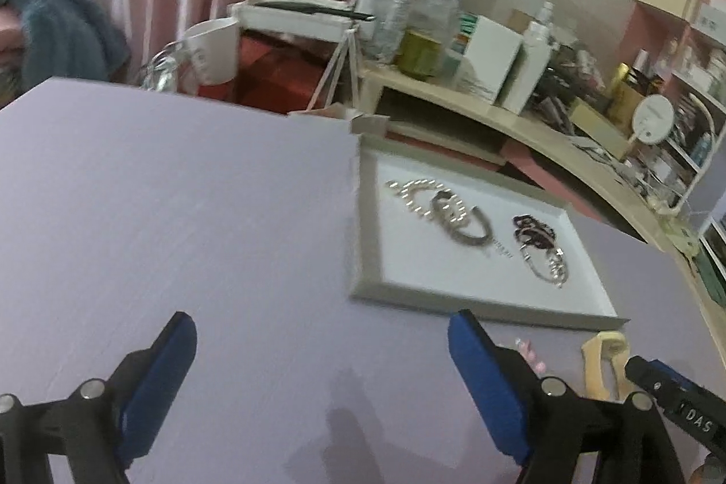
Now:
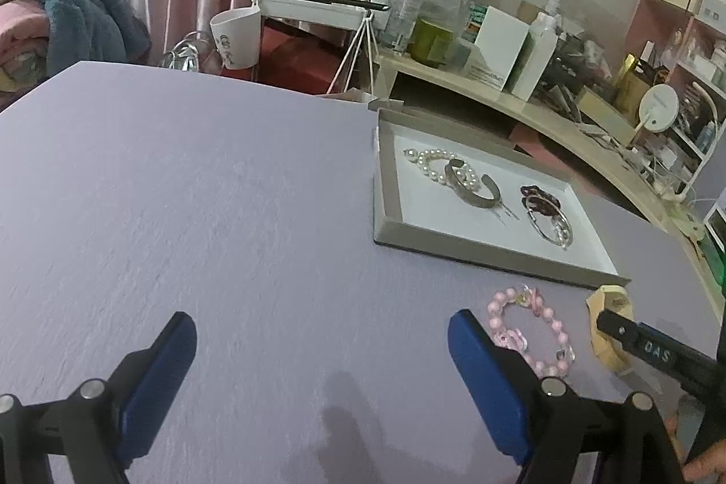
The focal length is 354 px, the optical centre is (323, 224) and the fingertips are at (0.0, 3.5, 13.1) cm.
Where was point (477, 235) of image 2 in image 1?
[464, 282]
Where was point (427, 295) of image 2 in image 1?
[410, 345]
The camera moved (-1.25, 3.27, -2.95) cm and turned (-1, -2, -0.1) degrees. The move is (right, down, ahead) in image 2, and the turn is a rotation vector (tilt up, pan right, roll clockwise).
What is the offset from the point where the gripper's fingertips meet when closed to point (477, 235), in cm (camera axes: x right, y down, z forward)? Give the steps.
Same point in image 1: (464, 282)
Lens distortion: too large to triangulate
Depth ~ 30.3 cm
Right of the camera ~ 14.1 cm
Down from the camera ~ 1.0 cm
From the fingertips = (right, down, depth) - fingertips = (14.1, 1.0, 30.3) - (0.0, 3.5, 13.1) = (14.1, -2.5, 17.2) cm
Between the fingers? no
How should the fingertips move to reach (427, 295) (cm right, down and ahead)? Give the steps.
Same point in image 1: (410, 345)
Lens distortion: too large to triangulate
Depth ~ 24.4 cm
Right of the camera ~ 7.5 cm
Down from the camera ~ 5.1 cm
From the fingertips = (right, down, depth) - fingertips = (7.5, 5.1, 24.4) - (0.0, 3.5, 13.1) = (7.5, 1.6, 11.3) cm
Between the fingers? no
